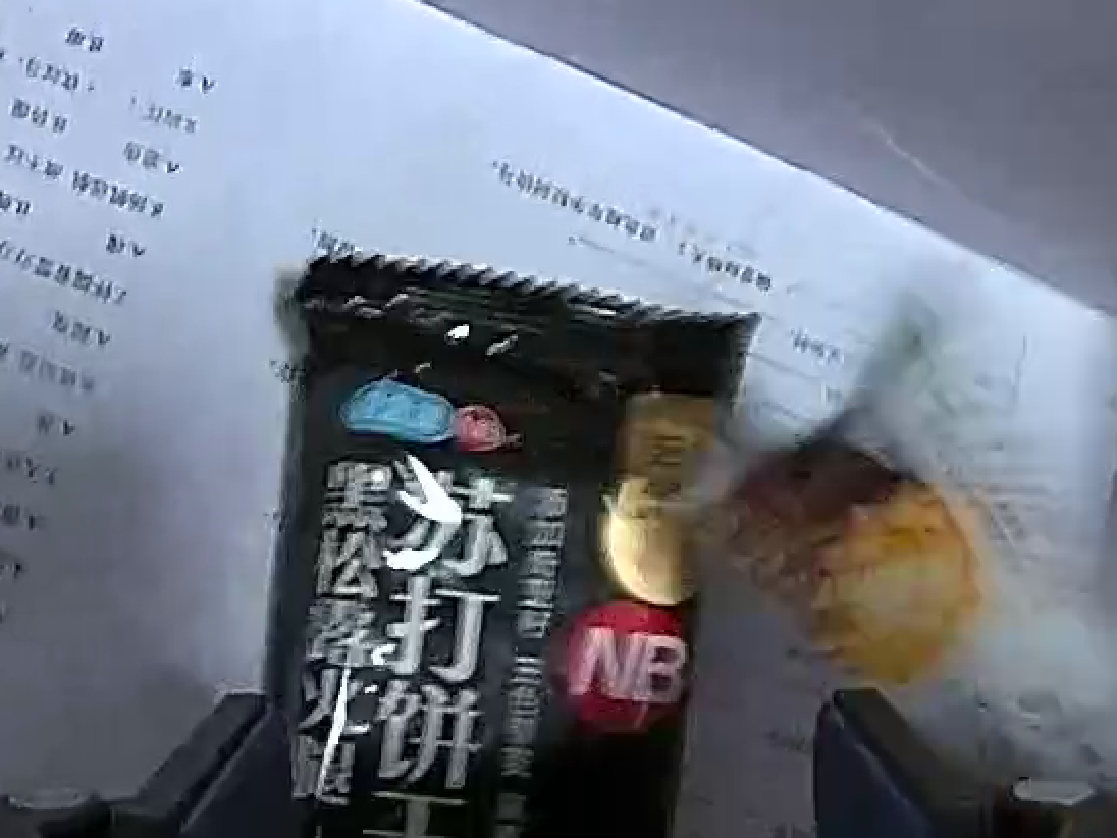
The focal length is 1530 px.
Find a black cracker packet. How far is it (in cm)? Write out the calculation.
Location: (490, 590)
Endpoints: (267, 684), (680, 748)
Apparent size = sqrt((680 - 267)^2 + (748 - 684)^2) = 418 px
True size: about 5.4 cm
Distance from the camera = focal length * true size / apparent size = 1530 * 5.4 / 418 = 19.8 cm
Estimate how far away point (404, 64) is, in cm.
21.5
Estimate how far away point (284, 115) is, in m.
0.21
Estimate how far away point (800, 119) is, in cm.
21.6
